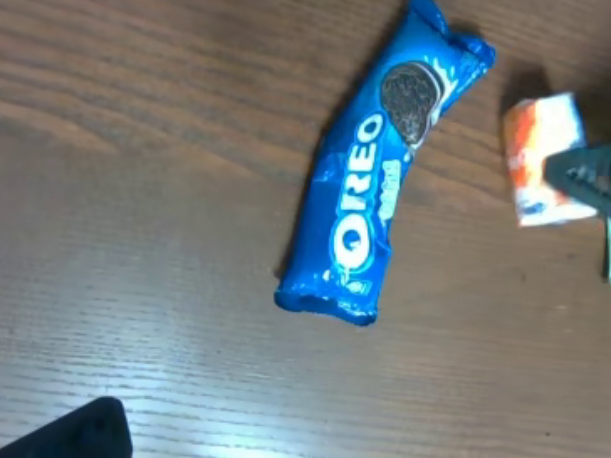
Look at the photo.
Input: From the wrist camera view, is the blue packet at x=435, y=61 on the gripper's left side? Return a boolean.
Output: false
Input: Where does the blue packet lie vertically with respect to the gripper's line of approach, according to the wrist camera? [mm]
Output: 27 up
